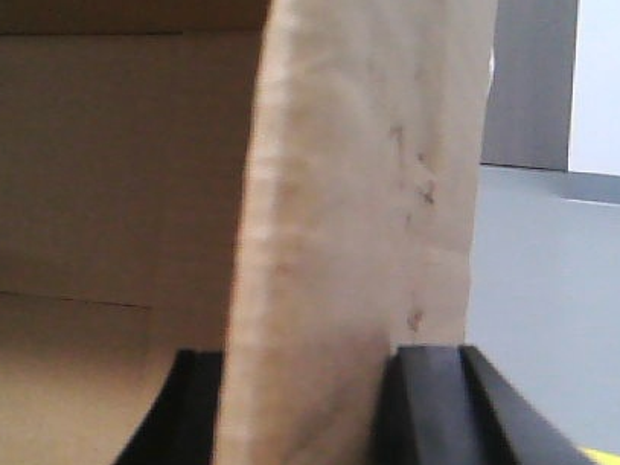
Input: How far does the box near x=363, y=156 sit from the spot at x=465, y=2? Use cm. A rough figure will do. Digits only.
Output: 9
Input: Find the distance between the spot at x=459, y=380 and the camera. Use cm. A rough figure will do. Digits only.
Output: 10
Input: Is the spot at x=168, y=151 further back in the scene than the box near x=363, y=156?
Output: yes
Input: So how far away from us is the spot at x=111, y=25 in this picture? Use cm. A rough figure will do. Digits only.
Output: 33
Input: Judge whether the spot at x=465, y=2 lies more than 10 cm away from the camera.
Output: yes
